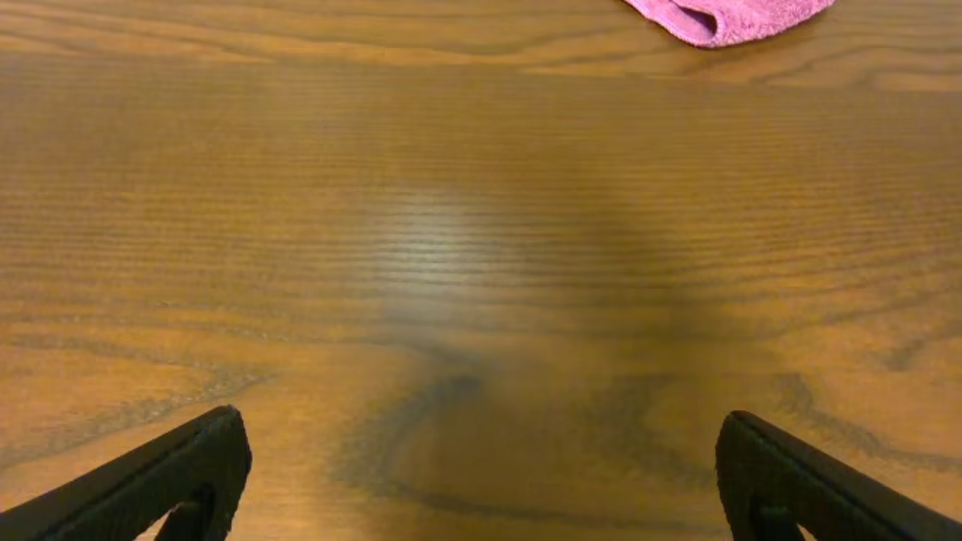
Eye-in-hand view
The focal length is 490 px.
Query: Specify the displacement of the fingertips to the purple cloth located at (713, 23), resolved along the gripper's left-right, up-down and forward-back axes. Use mm. Answer in a sentence.
Result: The fingertips need to go 149 mm right, 86 mm up and 276 mm forward.
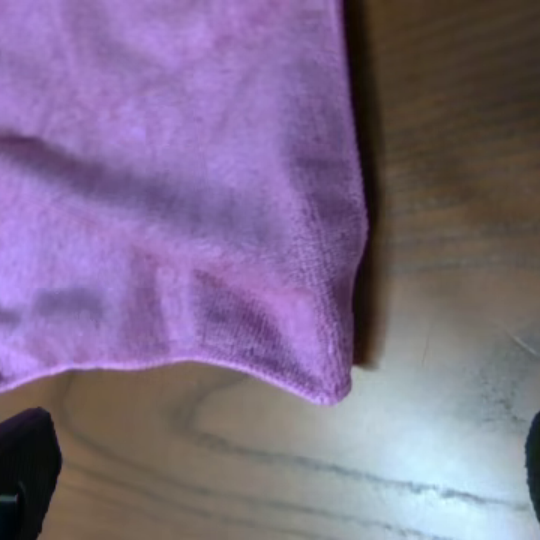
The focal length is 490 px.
Query: Specify the displacement of the fingertips to the purple cloth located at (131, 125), resolved along the gripper's left-right, up-down and forward-back axes. Use mm. Answer in a sentence.
Result: The fingertips need to go 71 mm left, 39 mm up and 154 mm forward.
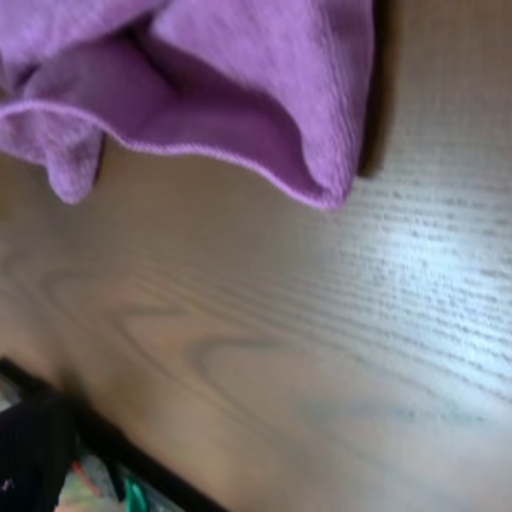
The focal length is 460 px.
Query: Specify the displacement of the fingertips to the purple cloth located at (222, 78), resolved along the gripper's left-right, up-down and forward-back axes. Use mm. Answer in a sentence.
Result: The fingertips need to go 31 mm left, 57 mm up and 148 mm forward.
